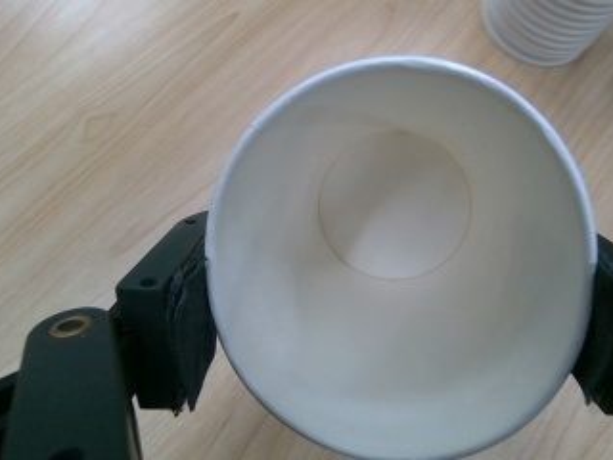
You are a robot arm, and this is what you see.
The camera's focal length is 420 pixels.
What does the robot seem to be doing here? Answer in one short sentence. The gripper seems to be holding a white cup between its jaws.
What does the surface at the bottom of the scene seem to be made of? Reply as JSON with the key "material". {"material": "wood or wood-look laminate"}
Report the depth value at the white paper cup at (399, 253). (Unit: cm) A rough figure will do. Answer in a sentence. The white paper cup at (399, 253) sits about 13 centimetres away.
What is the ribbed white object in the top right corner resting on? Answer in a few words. On the light wood-grain surface
